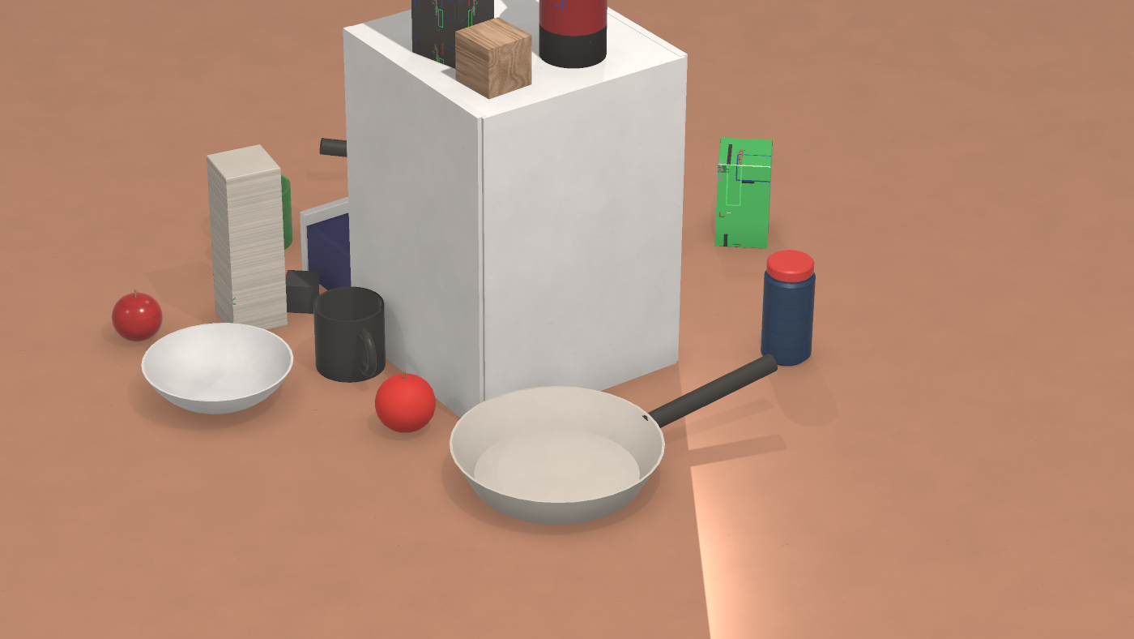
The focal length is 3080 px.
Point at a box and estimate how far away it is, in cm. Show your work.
Position in the image: (743, 193)
Edge pixels: (740, 246), (746, 138)
Apparent size = √((746 - 740)² + (246 - 138)²) = 108 px
Physical size ≈ 13.6 cm
Distance from the camera = focal length · physical size / apparent size = 3080 · 13.6 / 108 = 387.9 cm
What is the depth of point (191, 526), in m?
3.356
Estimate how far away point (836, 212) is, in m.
3.987
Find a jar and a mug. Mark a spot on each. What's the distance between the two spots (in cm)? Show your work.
Jar: pixel (788, 307), depth ≈ 360.9 cm
Mug: pixel (349, 334), depth ≈ 358.3 cm
Gap across the image ≈ 51.4 cm
Depth gap = 360.9 - 358.3 = 2.6 cm
Distance = √(gap across the image² + depth gap²) = √(51.4² + 2.6²) = 51.5 cm
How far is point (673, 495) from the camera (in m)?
3.418
